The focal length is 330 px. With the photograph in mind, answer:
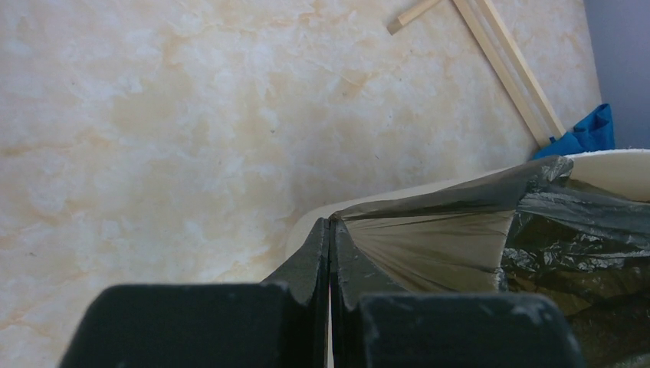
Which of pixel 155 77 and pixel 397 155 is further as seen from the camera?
pixel 397 155

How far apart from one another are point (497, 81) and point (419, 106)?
0.163 meters

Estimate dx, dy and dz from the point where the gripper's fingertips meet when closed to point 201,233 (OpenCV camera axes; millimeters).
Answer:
(-121, 27, 161)

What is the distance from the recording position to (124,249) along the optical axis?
283mm

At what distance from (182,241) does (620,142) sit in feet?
2.519

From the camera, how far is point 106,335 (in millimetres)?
30

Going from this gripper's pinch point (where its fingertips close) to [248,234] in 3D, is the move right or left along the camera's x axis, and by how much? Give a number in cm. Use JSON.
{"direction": "left", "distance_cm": 8.1}

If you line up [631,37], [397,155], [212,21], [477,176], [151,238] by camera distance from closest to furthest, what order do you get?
[151,238], [212,21], [397,155], [477,176], [631,37]

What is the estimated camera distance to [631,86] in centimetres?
60.1

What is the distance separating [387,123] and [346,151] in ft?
0.230

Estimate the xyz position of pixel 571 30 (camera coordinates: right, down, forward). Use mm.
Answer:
(447, -285, 606)

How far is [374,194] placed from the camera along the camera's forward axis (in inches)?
15.46

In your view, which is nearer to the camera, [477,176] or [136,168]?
[136,168]

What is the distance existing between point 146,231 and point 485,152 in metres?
0.439

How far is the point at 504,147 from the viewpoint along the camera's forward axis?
497 mm

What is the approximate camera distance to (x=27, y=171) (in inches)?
10.28

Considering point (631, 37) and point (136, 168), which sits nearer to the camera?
point (136, 168)

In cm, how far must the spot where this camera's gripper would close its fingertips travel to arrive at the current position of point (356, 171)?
24.1

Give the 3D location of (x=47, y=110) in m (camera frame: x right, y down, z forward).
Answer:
(-0.233, -0.061, 0.270)

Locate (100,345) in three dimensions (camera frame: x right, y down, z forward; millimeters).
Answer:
(-21, 15, 29)

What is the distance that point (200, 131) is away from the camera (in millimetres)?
319

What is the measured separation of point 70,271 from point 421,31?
18.73 inches

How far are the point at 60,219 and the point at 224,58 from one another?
204 mm

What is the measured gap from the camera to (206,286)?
34 mm

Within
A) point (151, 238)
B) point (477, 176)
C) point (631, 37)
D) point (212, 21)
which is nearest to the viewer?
point (151, 238)

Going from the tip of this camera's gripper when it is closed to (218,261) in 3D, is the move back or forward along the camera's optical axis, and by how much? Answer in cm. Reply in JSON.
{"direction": "forward", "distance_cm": 16.5}

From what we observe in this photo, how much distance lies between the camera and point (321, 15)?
0.388 metres
